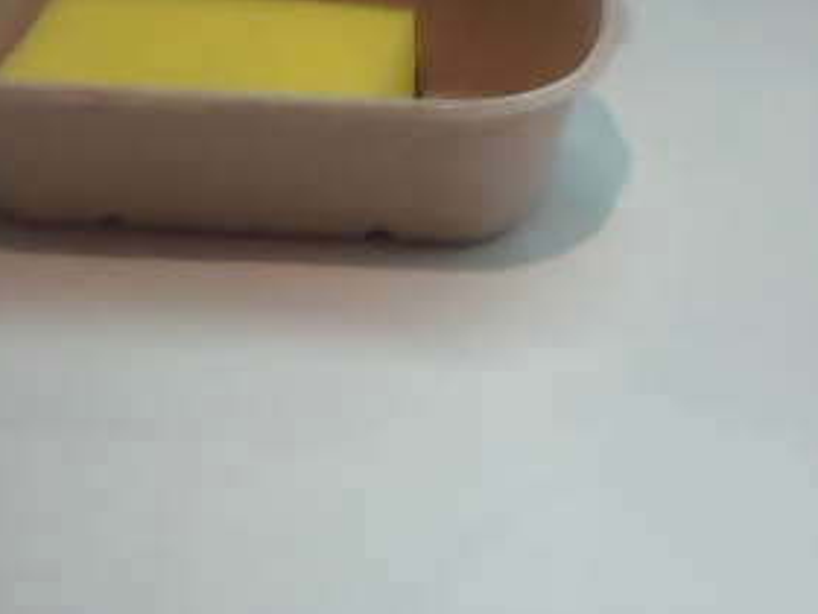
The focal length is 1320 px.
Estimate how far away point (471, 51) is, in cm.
40.6
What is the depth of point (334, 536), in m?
0.273
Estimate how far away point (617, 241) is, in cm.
35.9
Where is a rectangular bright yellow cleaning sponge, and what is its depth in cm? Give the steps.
Pixel: (211, 42)
Opposite edges: (30, 32), (412, 53)
Apparent span = sqrt((412 - 30)^2 + (53 - 32)^2) = 383 px
True span: about 10.7 cm
Distance = focal length * true span / apparent span = 1320 * 10.7 / 383 = 36.9 cm
